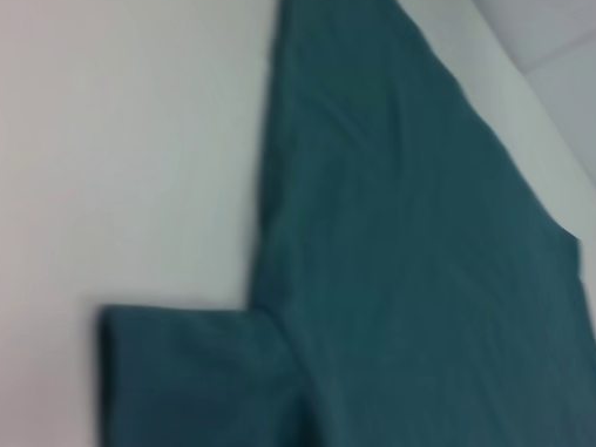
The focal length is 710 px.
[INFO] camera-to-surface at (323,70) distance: 44cm
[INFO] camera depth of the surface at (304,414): 28cm
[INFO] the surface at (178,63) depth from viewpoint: 32cm
